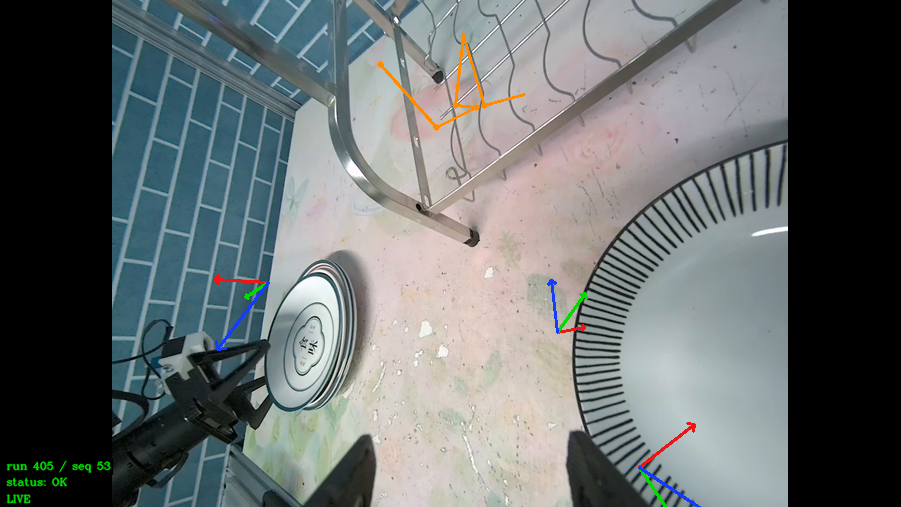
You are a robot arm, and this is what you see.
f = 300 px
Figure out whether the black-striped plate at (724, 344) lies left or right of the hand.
right
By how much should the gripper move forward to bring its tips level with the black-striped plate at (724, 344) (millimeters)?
75 mm
